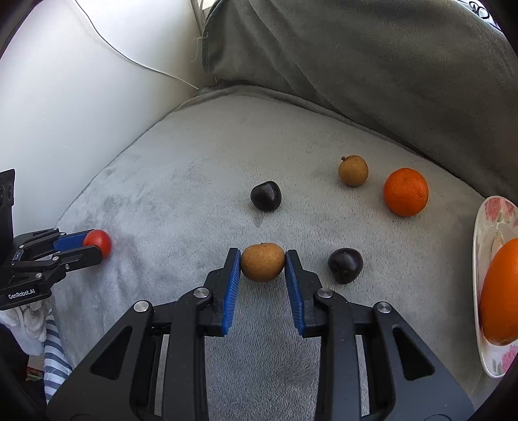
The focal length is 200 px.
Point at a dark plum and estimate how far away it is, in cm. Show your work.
Pixel: (265, 196)
Edge pixels: (253, 204), (280, 190)
Apparent size = √((280 − 253)² + (204 − 190)²) = 30 px
Actual size ≈ 2.4 cm
Distance = focal length × actual size / apparent size = 200 × 2.4 / 30 = 16.0 cm
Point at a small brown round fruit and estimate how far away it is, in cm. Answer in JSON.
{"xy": [262, 263], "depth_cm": 11.5}
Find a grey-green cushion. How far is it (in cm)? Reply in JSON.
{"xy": [372, 65], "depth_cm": 14.1}
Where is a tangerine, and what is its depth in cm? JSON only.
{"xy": [405, 192], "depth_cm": 12.2}
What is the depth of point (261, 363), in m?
0.095
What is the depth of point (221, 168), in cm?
20.4
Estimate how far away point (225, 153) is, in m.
0.218
